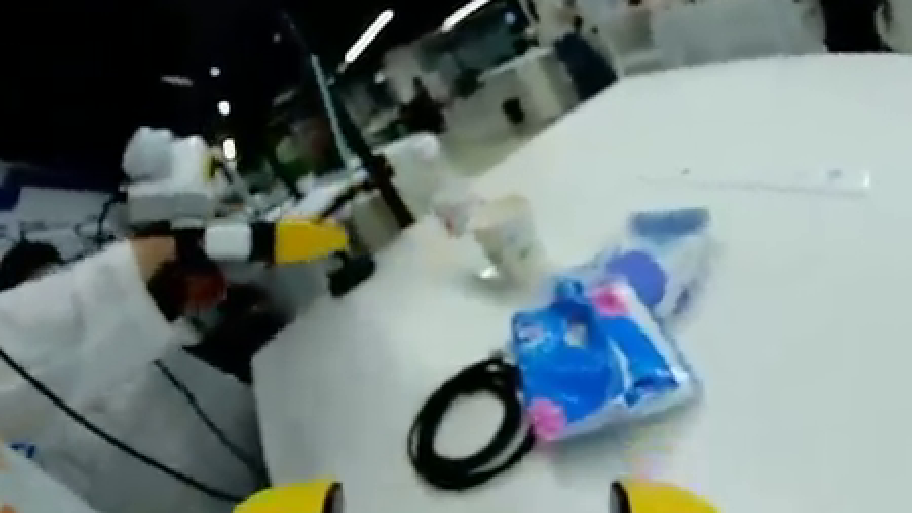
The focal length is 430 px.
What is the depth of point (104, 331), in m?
0.231
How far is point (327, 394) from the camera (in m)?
0.483
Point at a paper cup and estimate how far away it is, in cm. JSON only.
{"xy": [503, 224], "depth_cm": 41.5}
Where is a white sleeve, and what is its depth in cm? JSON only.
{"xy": [98, 343], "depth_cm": 22.9}
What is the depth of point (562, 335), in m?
0.313
